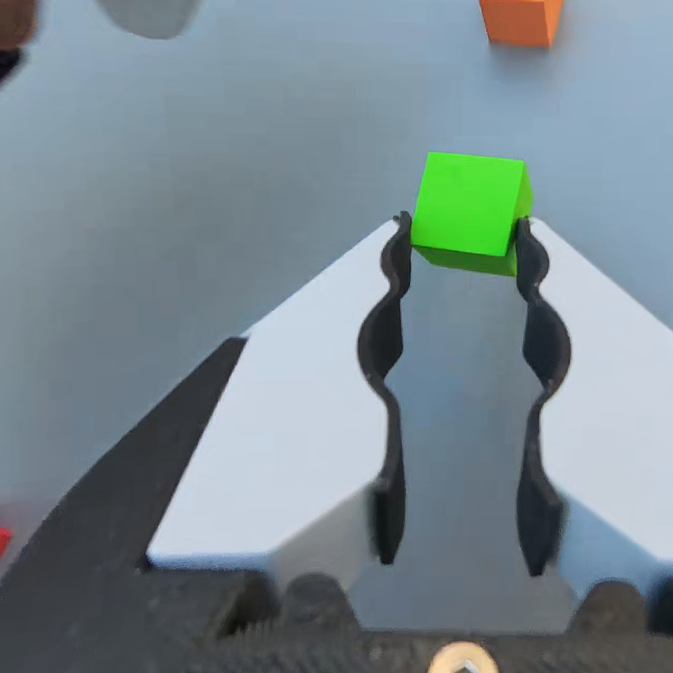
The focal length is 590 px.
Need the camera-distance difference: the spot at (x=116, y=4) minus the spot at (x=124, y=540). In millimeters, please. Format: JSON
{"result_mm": 104}

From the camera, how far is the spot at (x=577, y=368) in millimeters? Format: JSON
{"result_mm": 83}

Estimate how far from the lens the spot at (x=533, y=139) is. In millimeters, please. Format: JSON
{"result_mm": 202}

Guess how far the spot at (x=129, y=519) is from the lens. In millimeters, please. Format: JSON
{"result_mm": 77}

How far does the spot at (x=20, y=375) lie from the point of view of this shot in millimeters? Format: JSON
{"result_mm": 275}

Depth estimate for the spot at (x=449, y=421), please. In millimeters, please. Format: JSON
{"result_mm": 196}

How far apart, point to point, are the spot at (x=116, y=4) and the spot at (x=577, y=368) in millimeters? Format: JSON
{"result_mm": 169}

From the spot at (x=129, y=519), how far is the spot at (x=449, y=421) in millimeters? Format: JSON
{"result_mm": 134}

